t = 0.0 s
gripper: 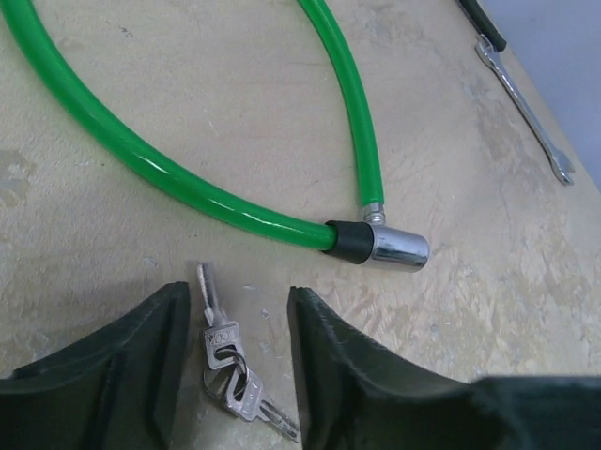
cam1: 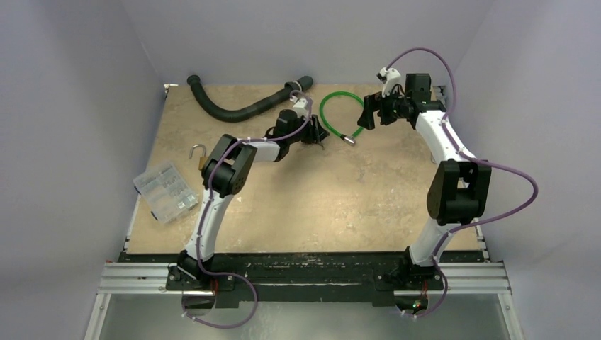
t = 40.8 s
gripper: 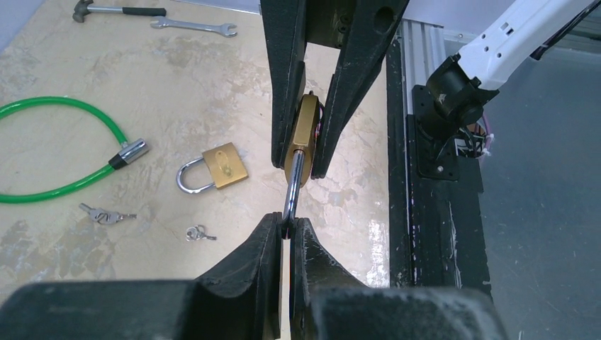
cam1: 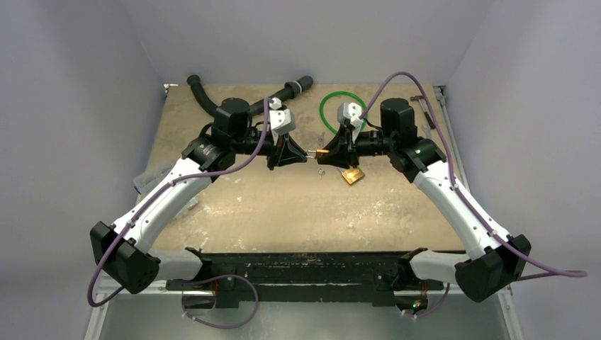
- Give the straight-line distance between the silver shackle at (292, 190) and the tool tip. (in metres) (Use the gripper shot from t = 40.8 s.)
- About 0.021 metres.
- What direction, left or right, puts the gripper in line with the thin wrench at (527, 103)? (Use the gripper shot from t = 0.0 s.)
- Right, that's it.
